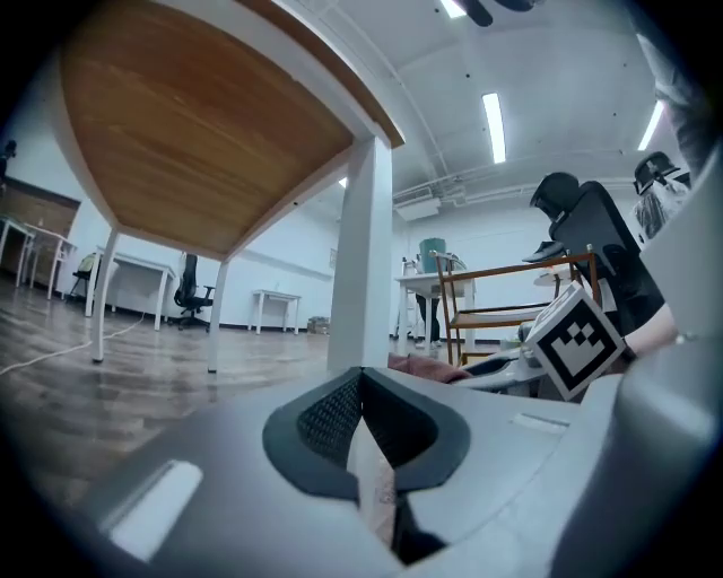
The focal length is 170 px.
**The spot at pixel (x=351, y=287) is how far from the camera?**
I'd estimate 18 cm.

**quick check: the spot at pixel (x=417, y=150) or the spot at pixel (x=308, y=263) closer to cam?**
The spot at pixel (x=417, y=150) is nearer.

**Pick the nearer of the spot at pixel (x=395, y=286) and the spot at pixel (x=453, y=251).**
Looks like the spot at pixel (x=453, y=251).

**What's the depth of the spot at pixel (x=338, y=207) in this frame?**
It's about 411 cm away.

